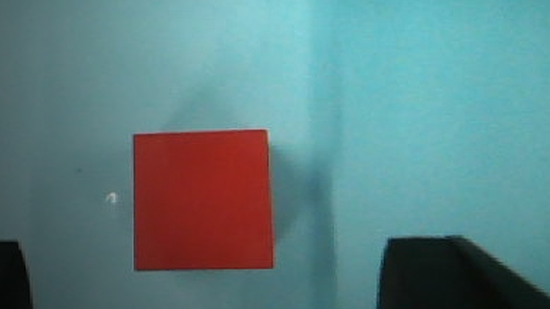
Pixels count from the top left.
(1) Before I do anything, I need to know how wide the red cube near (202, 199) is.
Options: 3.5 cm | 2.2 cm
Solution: 3.5 cm
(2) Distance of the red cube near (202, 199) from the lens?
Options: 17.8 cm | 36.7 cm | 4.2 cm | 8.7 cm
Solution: 17.8 cm
